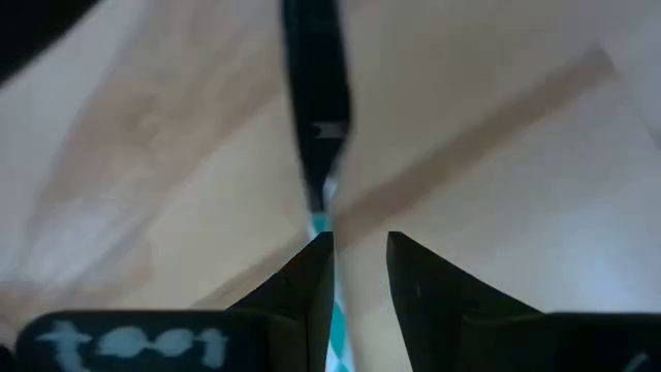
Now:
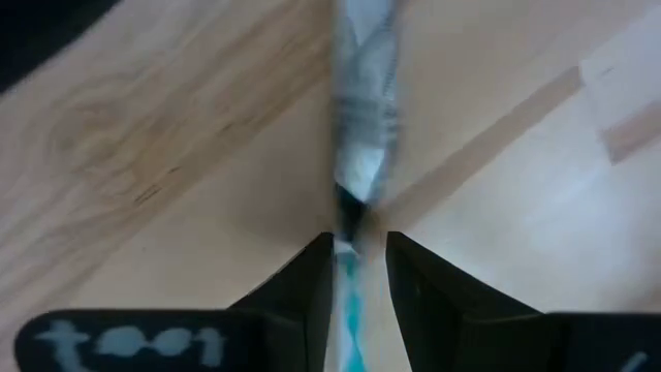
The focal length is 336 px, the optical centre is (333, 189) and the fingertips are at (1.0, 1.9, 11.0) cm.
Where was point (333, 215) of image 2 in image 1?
[306, 202]
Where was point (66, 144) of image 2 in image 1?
[128, 123]
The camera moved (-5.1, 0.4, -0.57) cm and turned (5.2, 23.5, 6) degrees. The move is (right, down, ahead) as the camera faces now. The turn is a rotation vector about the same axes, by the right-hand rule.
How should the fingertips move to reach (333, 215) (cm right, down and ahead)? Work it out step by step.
Match in image 1: (306, 202)
Lens distortion: small
With the camera's turn undone = (306, 202) rotated by (-5.2, -23.5, -6) degrees = (156, 248)
Shift in x = 156 − 333 = -177 px
Pixels from centre = 156 − 333 = -177 px
Depth = (focal length × move right − pixels from centre × move ahead) ÷ shift = (336 × (-5.1) − (-177) × (-0.57)) ÷ (-177) = (-1713.6 − 100.89) ÷ (-177) = -1814.49 ÷ (-177) = 10.3 cm
Right of the camera = (x − centre x) × depth ÷ focal length = (333 − 333) × 10.3 ÷ 336 = 0.0 cm
Down from the camera = (y − centre y) × depth ÷ focal length = (215 − 189) × 10.3 ÷ 336 = 0.8 cm
From the fingertips = (right, down, depth) − fingertips = (0.0, 0.8, 10.3) − (1.0, 1.9, 11.0) = (-1.0, -1.1, -0.7) cm
Would the fingertips close on that exact spot? maybe
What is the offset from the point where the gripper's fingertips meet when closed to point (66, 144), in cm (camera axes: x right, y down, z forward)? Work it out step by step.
Match in image 1: (128, 123)
Lens distortion: small
With the camera's turn undone = (128, 123) rotated by (-5.2, -23.5, -6) degrees = (-147, 172)
Shift in x = -147 − 66 = -213 px
Pixels from centre = -147 − 333 = -480 px
Depth = (focal length × move right − pixels from centre × move ahead) ÷ shift = (336 × (-5.1) − (-480) × (-0.57)) ÷ (-213) = (-1713.6 − 273.6) ÷ (-213) = -1987.2 ÷ (-213) = 9.3 cm
Right of the camera = (x − centre x) × depth ÷ focal length = (66 − 333) × 9.3 ÷ 336 = -7.4 cm
Down from the camera = (y − centre y) × depth ÷ focal length = (144 − 189) × 9.3 ÷ 336 = -1.2 cm
From the fingertips = (right, down, depth) − fingertips = (-7.4, -1.2, 9.3) − (1.0, 1.9, 11.0) = (-8.4, -3.1, -1.7) cm
Would the fingertips close on that exact spot? no
